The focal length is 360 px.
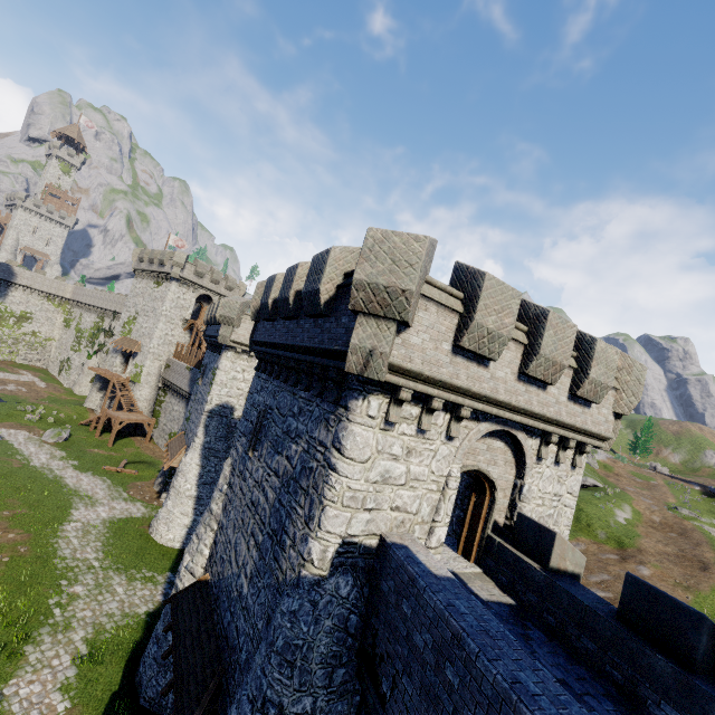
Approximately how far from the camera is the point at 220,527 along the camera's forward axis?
1413cm

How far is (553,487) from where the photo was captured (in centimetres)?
1180

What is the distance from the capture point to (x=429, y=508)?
9.23m

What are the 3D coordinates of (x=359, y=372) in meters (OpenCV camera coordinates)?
(0.04, 0.33, 7.75)

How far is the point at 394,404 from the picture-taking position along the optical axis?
8.33 m

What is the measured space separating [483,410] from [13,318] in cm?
7894

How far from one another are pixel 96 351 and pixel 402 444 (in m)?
63.4

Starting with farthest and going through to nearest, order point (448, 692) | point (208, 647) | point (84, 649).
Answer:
1. point (84, 649)
2. point (208, 647)
3. point (448, 692)

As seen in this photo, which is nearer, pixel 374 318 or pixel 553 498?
pixel 374 318

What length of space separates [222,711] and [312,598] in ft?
16.8

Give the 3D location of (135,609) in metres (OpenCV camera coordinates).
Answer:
(-11.03, 12.53, 17.78)

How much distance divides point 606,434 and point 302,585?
35.5ft

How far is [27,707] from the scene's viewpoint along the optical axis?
12258 millimetres

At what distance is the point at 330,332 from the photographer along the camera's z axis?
922 cm

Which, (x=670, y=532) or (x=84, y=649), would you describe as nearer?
(x=84, y=649)

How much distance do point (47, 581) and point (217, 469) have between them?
9957mm

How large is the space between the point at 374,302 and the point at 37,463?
3694 cm

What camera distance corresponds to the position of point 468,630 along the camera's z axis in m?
5.56

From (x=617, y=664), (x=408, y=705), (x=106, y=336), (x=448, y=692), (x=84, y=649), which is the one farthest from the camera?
(x=106, y=336)

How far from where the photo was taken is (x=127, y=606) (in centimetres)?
1786

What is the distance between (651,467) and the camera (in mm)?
65312

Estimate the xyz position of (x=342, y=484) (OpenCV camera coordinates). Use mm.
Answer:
(-339, 2849, 8031)

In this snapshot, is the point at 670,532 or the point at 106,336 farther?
the point at 106,336
